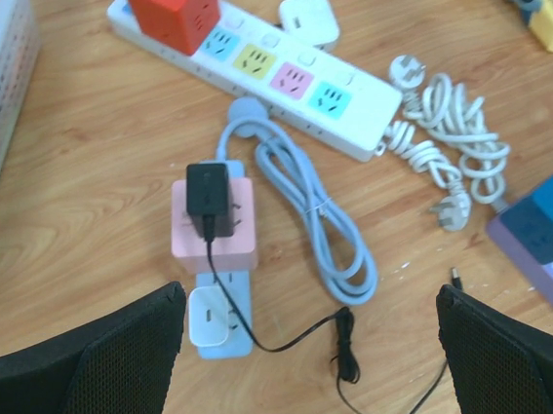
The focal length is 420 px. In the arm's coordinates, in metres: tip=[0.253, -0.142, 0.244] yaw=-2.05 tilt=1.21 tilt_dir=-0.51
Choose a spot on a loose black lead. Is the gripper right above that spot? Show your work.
Loose black lead: pixel (343, 352)
Going straight down, the gripper lands at: (289, 346)
Error right in the picture ≈ 0.047 m
Error up in the picture ≈ -0.005 m
Picture right, in the arm's axes = (cos(yaw), sin(yaw)) = (cos(-2.05), sin(-2.05)) = (-0.461, -0.887)
Picture up, in the arm's axes = (-sin(yaw), cos(yaw)) = (0.887, -0.461)
Move = error right × picture right + error up × picture up = 0.047 × (-0.461, -0.887) + (-0.005) × (0.887, -0.461) = (-0.026, -0.039) m
Goal = tip + move = (0.253, -0.142) + (-0.026, -0.039) = (0.227, -0.181) m
Length of the move = √((-0.026)² + (-0.039)²) = 0.047 m
Lined up (within 0.02 m)? 0.047 ≥ 0.02, so no
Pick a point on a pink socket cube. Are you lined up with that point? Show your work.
Pink socket cube: pixel (233, 254)
Going straight down, the gripper lands at: (289, 346)
Error right in the picture ≈ -0.044 m
Error up in the picture ≈ 0.055 m
Picture right, in the arm's axes = (cos(yaw), sin(yaw)) = (cos(-2.05), sin(-2.05)) = (-0.461, -0.887)
Picture up, in the arm's axes = (-sin(yaw), cos(yaw)) = (0.887, -0.461)
Move = error right × picture right + error up × picture up = -0.044 × (-0.461, -0.887) + 0.055 × (0.887, -0.461) = (0.069, 0.014) m
Goal = tip + move = (0.253, -0.142) + (0.069, 0.014) = (0.322, -0.128) m
Length of the move = √(0.069² + 0.014²) = 0.070 m
Lined up (within 0.02 m)? 0.070 ≥ 0.02, so no
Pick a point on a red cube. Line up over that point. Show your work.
Red cube: pixel (175, 19)
Going straight down, the gripper lands at: (289, 346)
Error right in the picture ≈ -0.111 m
Error up in the picture ≈ 0.266 m
Picture right, in the arm's axes = (cos(yaw), sin(yaw)) = (cos(-2.05), sin(-2.05)) = (-0.461, -0.887)
Picture up, in the arm's axes = (-sin(yaw), cos(yaw)) = (0.887, -0.461)
Move = error right × picture right + error up × picture up = -0.111 × (-0.461, -0.887) + 0.266 × (0.887, -0.461) = (0.287, -0.024) m
Goal = tip + move = (0.253, -0.142) + (0.287, -0.024) = (0.540, -0.166) m
Length of the move = √(0.287² + (-0.024)²) = 0.288 m
Lined up already (within 0.02 m)? 0.288 ≥ 0.02, so no
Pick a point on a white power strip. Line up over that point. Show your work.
White power strip: pixel (280, 82)
Going straight down, the gripper lands at: (289, 346)
Error right in the picture ≈ -0.018 m
Error up in the picture ≈ 0.245 m
Picture right, in the arm's axes = (cos(yaw), sin(yaw)) = (cos(-2.05), sin(-2.05)) = (-0.461, -0.887)
Picture up, in the arm's axes = (-sin(yaw), cos(yaw)) = (0.887, -0.461)
Move = error right × picture right + error up × picture up = -0.018 × (-0.461, -0.887) + 0.245 × (0.887, -0.461) = (0.226, -0.097) m
Goal = tip + move = (0.253, -0.142) + (0.226, -0.097) = (0.479, -0.239) m
Length of the move = √(0.226² + (-0.097)²) = 0.246 m
Lined up already (within 0.02 m)? 0.246 ≥ 0.02, so no
